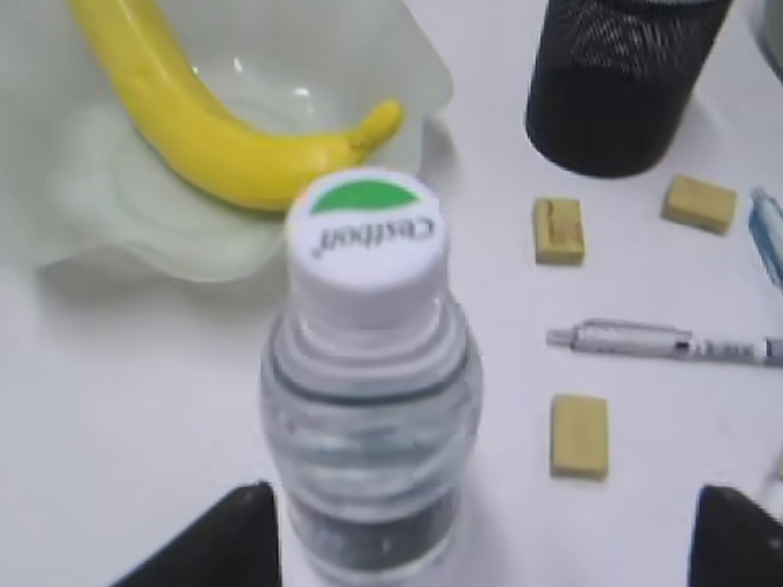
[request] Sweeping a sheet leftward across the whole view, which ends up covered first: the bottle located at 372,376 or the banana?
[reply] the bottle
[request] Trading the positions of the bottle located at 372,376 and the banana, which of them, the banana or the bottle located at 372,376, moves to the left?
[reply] the bottle
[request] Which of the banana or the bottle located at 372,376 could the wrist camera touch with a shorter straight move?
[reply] the bottle
